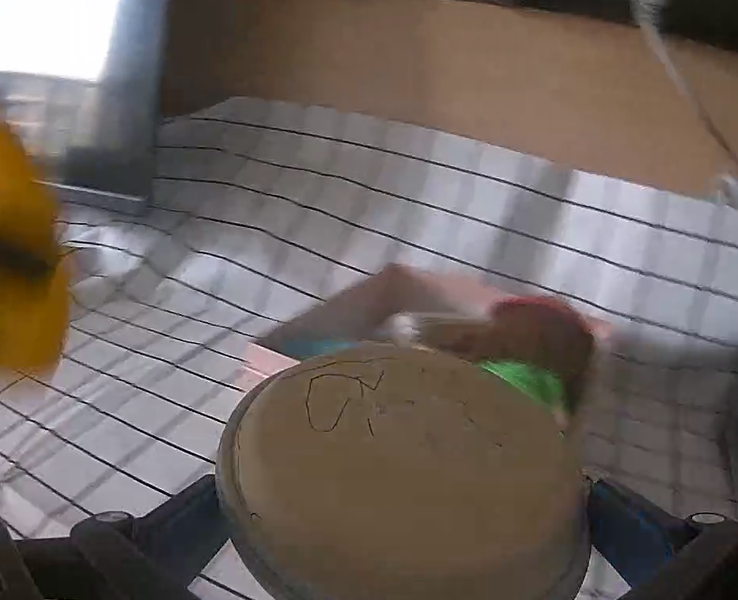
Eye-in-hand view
The Euclidean distance from the pink box at (440, 296) to the spot at (96, 579) measures 43 centimeters.
The distance between the camera and the spot at (387, 88) comes out to 54 centimeters.
Of the spot at (96, 579) and the spot at (349, 75), the one sitting further away is the spot at (349, 75).
The range from the camera to the pink box at (440, 296) is 49 centimeters.
In terms of distance to the camera, between the spot at (482, 398) and the spot at (490, 184) the larger belongs to the spot at (490, 184).
The spot at (348, 472) sits 11 centimeters from the camera.
